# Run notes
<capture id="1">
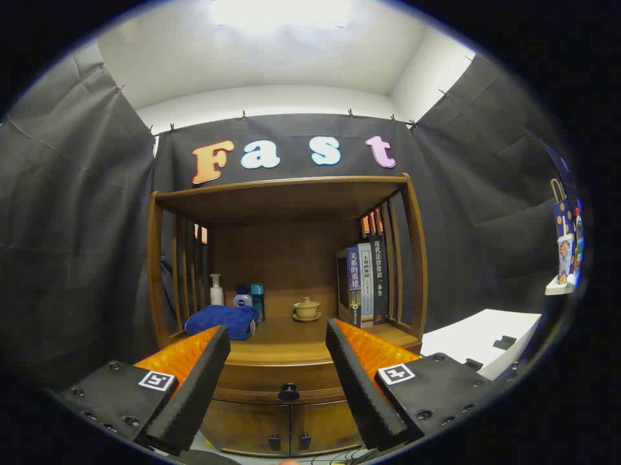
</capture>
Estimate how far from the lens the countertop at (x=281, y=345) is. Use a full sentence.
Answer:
Along the camera's viewing axis, the countertop at (x=281, y=345) is 45.0 cm out.
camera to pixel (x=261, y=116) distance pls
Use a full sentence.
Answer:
From the viewpoint of this photo, pixel (x=261, y=116) is 121.9 cm away.
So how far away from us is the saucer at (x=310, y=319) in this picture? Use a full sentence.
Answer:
The estimated depth of the saucer at (x=310, y=319) from the camera is 66.3 cm.
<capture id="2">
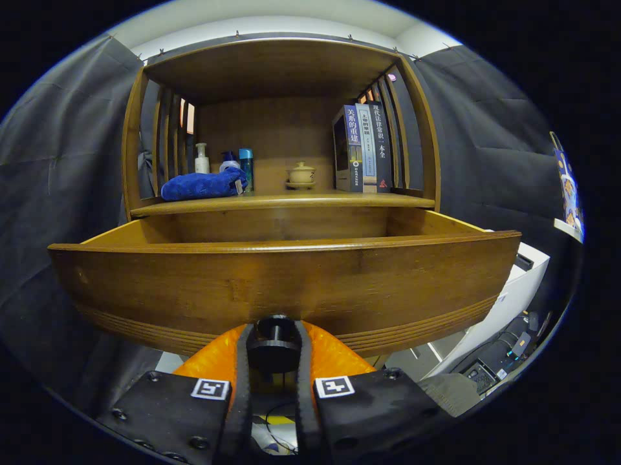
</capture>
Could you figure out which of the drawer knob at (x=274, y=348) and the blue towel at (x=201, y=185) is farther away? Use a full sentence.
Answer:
Checking the drawer knob at (x=274, y=348) against the blue towel at (x=201, y=185), the farther from the camera turns out to be the blue towel.
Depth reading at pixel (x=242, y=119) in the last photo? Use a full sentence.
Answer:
From where the picture was taken, pixel (x=242, y=119) in the last photo is about 63.8 cm away.
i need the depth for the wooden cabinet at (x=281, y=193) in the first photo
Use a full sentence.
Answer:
From the lens, the wooden cabinet at (x=281, y=193) in the first photo is about 47.5 cm away.
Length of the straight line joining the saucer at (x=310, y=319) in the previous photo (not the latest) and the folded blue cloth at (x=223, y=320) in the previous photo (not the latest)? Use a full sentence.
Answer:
The saucer at (x=310, y=319) in the previous photo (not the latest) and the folded blue cloth at (x=223, y=320) in the previous photo (not the latest) sit about 29.9 cm from each other.
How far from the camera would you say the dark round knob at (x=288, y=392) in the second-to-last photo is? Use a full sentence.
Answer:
The dark round knob at (x=288, y=392) in the second-to-last photo sits 28.8 cm from the camera.
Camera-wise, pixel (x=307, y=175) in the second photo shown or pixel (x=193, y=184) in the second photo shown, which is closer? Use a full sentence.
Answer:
Between pixel (x=307, y=175) in the second photo shown and pixel (x=193, y=184) in the second photo shown, the one closer to the camera is pixel (x=193, y=184) in the second photo shown.
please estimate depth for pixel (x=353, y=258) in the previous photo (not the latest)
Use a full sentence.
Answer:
The estimated depth of pixel (x=353, y=258) in the previous photo (not the latest) from the camera is 56.2 cm.
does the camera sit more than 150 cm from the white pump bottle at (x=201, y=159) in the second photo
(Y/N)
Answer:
N.
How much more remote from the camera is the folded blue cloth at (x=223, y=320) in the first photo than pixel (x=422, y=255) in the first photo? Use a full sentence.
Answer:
The depth of the folded blue cloth at (x=223, y=320) in the first photo minus the depth of pixel (x=422, y=255) in the first photo comes out to 10.3 cm.
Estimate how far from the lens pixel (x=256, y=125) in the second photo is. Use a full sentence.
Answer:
Seen from the camera, pixel (x=256, y=125) in the second photo lies at a depth of 65.4 cm.
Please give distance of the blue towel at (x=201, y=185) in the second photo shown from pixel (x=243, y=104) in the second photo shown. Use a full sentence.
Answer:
From the blue towel at (x=201, y=185) in the second photo shown to pixel (x=243, y=104) in the second photo shown it is 48.0 cm.
